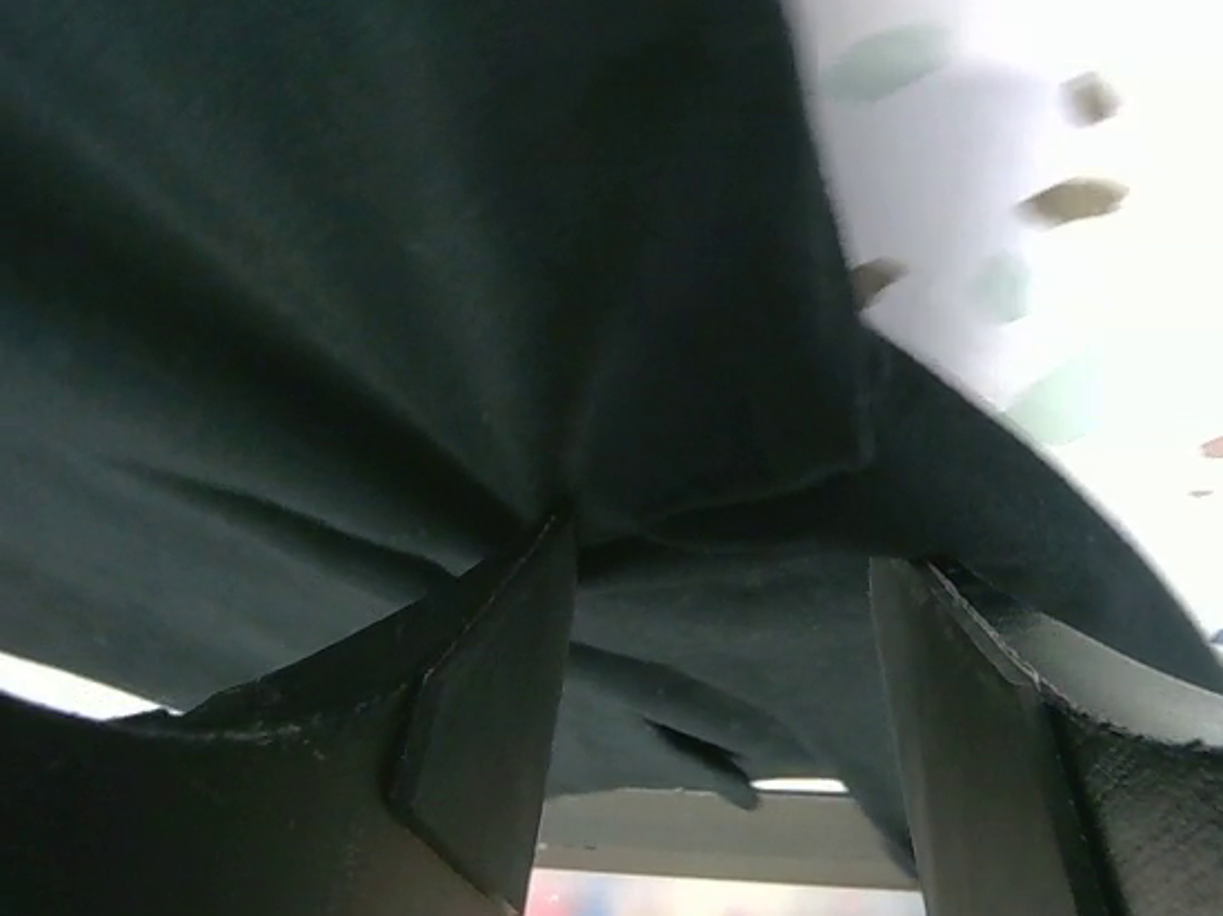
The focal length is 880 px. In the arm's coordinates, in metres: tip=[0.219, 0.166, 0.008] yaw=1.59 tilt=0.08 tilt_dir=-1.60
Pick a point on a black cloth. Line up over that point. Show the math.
Black cloth: pixel (423, 225)
Spot straight below the gripper: (721, 534)
Gap right in the picture ≈ -0.033 m
Gap up in the picture ≈ 0.066 m
Picture right, in the arm's axes = (cos(yaw), sin(yaw)) = (cos(1.59), sin(1.59)) = (-0.019, 1.000)
Picture up, in the arm's axes = (-sin(yaw), cos(yaw)) = (-1.000, -0.019)
Move = gap right * picture right + gap up * picture up = -0.033 * (-0.019, 1.000) + 0.066 * (-1.000, -0.019) = (-0.065, -0.034) m
Target = tip + move = (0.219, 0.166) + (-0.065, -0.034) = (0.154, 0.132) m
Length of the move = sqrt((-0.065)^2 + (-0.034)^2) = 0.073 m
Lined up before moving (within 0.02 m)? 0.073 >= 0.02, so no
